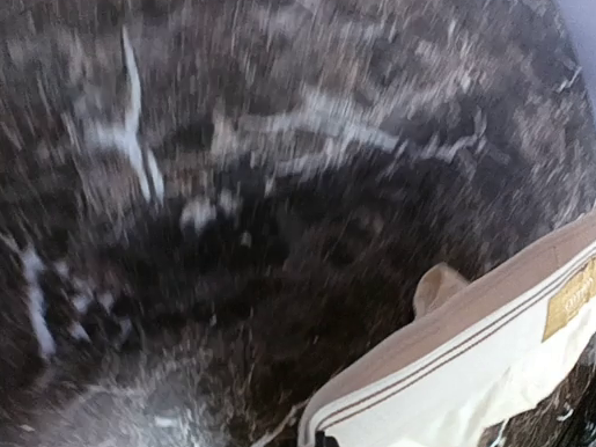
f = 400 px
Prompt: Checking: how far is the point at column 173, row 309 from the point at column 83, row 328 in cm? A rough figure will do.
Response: 4

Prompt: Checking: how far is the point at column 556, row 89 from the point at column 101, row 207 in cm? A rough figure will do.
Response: 48

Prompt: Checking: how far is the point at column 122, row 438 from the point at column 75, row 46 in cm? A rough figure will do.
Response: 15

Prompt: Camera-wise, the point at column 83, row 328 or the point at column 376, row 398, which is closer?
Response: point at column 376, row 398

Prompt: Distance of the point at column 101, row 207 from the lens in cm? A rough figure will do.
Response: 13

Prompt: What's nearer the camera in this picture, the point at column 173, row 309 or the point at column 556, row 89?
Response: point at column 173, row 309

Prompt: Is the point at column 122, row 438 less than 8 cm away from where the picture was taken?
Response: nope

